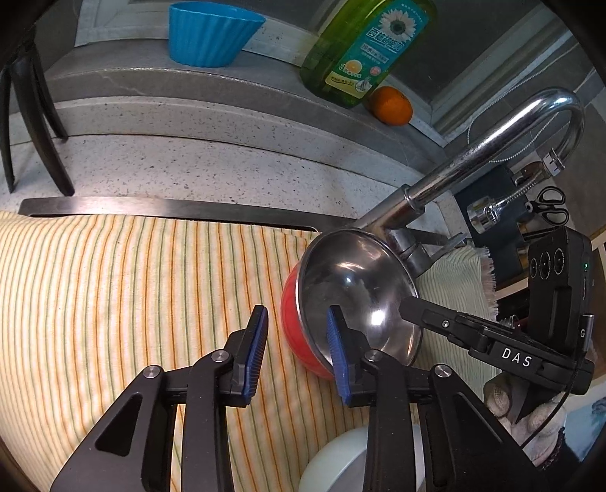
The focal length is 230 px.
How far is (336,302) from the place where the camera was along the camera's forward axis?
0.571 feet

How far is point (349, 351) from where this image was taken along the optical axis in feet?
0.27

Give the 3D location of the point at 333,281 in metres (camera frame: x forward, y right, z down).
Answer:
(0.177, 0.027, 0.023)

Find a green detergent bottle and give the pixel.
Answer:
(363,49)

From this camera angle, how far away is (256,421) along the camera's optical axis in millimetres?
124

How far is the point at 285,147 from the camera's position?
0.934ft

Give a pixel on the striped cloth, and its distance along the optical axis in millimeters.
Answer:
(132, 288), 125 millimeters

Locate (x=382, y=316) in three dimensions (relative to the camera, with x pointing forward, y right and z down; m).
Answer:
(0.174, 0.067, 0.053)

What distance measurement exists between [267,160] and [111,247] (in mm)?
210

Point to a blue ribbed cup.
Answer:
[210,34]

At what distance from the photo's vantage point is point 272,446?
0.12 metres

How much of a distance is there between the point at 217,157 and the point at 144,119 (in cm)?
10.4

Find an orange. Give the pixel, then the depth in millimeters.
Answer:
(391, 105), 277 millimeters

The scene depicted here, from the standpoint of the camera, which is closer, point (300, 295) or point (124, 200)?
point (300, 295)

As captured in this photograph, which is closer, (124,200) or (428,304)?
(428,304)

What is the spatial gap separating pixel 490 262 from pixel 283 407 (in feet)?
1.57

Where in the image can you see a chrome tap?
(492, 151)

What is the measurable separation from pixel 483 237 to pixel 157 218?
23.17 inches

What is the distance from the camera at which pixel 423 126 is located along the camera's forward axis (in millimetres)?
411

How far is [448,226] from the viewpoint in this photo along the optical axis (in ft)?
1.51

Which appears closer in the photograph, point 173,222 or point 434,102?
point 173,222

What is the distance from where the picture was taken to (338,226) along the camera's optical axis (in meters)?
0.28
